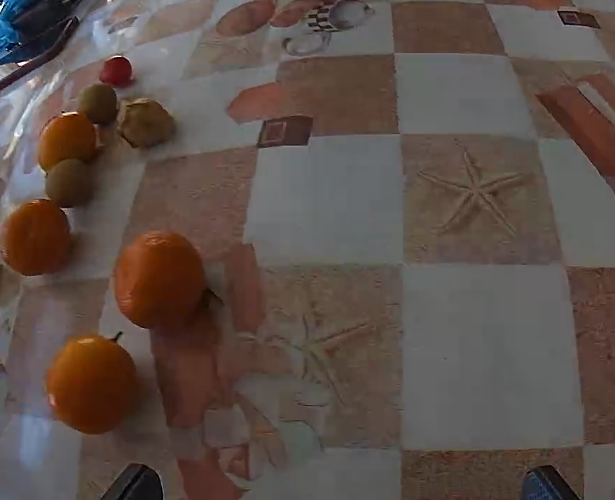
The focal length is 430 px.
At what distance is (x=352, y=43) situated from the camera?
0.204 meters

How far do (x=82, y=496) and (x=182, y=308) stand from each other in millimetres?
83

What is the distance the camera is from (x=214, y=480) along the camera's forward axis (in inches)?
4.82

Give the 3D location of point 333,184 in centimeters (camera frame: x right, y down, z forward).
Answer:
(1.0, -2.5, 16.4)

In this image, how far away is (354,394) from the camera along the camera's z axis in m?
0.127

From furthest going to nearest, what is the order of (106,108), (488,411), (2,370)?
(106,108) → (2,370) → (488,411)

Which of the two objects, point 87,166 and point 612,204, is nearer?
point 612,204

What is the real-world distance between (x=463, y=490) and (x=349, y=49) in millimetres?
197

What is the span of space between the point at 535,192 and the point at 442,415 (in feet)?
0.294

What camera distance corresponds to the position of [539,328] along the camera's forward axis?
124mm

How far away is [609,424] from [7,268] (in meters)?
0.269

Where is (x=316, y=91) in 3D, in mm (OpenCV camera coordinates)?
(3, -73, 190)

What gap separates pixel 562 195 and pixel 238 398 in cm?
13.8

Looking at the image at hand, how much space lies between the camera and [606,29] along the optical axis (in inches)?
7.25

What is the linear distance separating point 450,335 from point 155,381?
102mm

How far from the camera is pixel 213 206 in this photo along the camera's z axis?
0.171 metres

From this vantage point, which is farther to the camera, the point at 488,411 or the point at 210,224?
the point at 210,224

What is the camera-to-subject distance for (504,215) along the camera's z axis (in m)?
0.145

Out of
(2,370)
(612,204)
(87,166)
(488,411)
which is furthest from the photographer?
(87,166)

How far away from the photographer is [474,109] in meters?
0.170

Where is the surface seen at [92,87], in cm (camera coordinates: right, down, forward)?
(-11.9, -9.6, 21.1)

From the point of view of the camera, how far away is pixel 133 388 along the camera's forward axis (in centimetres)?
13.0

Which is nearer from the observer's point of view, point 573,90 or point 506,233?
point 506,233
